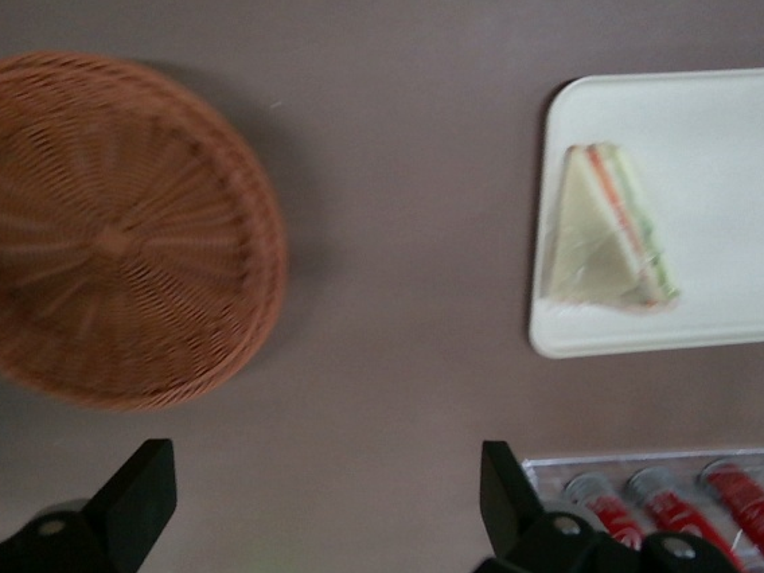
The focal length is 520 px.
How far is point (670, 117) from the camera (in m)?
0.449
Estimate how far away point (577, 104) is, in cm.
43.8
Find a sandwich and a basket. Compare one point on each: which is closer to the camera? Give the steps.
Sandwich: pixel (605, 234), depth ≈ 48.5 cm
Basket: pixel (98, 226), depth ≈ 43.8 cm
Comparison: 43.8 < 48.5
Closer: basket
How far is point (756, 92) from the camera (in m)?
0.446
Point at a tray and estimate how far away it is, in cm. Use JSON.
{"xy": [724, 127], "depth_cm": 45.6}
